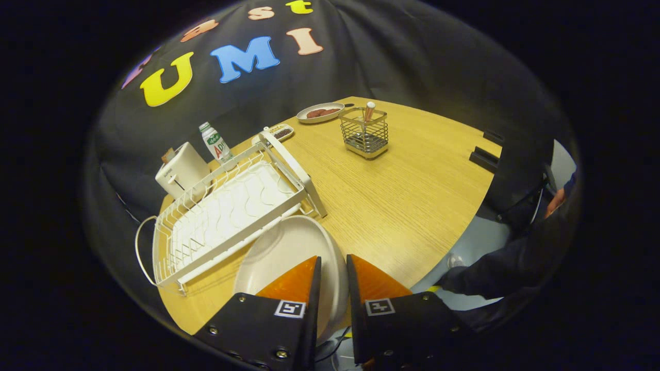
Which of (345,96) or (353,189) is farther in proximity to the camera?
(345,96)

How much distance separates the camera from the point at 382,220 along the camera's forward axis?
23.8 centimetres

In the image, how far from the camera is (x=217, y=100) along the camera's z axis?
540 millimetres

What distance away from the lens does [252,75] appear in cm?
56.7

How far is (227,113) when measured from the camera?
2.017 feet

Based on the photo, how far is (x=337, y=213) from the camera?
26.7cm

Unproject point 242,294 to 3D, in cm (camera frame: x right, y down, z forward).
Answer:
(-5.0, 6.4, 6.6)

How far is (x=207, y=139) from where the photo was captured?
365 millimetres

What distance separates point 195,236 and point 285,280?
0.352m

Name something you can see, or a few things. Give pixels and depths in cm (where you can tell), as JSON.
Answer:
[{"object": "bottle", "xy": [214, 141], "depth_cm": 38.1}, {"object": "emptied dish rack", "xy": [227, 211], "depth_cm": 31.7}, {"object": "spoon", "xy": [369, 111], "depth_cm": 27.2}, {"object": "wire basket", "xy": [364, 136]}, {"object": "table", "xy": [407, 206], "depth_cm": 24.3}]

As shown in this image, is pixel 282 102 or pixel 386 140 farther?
pixel 282 102

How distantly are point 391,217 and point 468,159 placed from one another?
248 millimetres

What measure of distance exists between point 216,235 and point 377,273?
0.322 meters

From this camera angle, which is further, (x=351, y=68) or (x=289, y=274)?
(x=351, y=68)

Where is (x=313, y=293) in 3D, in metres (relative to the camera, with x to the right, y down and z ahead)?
(-0.012, 0.070, 0.084)

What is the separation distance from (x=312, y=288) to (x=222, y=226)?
0.966 feet

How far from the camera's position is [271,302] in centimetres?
6.4

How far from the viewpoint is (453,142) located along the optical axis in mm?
327
